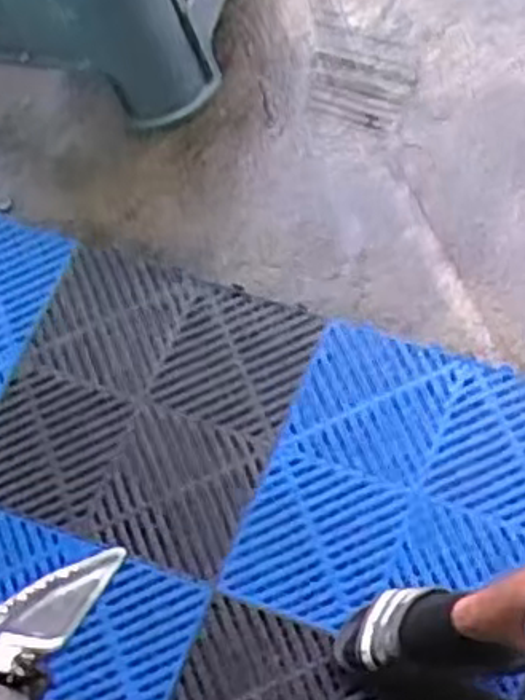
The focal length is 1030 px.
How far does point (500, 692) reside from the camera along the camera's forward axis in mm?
1179

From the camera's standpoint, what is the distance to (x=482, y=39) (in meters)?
1.568

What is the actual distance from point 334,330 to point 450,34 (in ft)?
1.683

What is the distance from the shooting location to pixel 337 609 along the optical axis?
1271mm

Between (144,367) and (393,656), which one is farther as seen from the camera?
(144,367)

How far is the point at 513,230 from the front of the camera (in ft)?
4.749

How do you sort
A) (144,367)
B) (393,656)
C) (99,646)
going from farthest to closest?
(144,367)
(99,646)
(393,656)

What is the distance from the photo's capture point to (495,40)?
1559 millimetres

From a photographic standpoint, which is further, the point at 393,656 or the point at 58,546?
the point at 58,546

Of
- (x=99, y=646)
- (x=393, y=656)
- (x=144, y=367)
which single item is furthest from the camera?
(x=144, y=367)

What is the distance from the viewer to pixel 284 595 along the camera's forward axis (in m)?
1.293

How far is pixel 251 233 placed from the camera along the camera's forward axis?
148.0cm

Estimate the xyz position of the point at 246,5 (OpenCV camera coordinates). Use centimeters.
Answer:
(-2.0, -51.2, 159.1)

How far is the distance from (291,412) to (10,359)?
400mm

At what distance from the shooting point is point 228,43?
5.221 feet

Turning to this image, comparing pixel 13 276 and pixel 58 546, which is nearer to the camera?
pixel 58 546

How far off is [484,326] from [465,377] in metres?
0.084

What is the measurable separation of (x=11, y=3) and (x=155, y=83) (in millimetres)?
225

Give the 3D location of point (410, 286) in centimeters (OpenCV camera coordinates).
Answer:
(20.9, -8.9, 144.3)

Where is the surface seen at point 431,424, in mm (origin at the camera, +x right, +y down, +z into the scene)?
(224, 99, 1347)

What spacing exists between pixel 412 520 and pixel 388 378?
19.7 centimetres

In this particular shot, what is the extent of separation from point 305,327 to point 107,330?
274 millimetres

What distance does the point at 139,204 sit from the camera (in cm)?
150.7
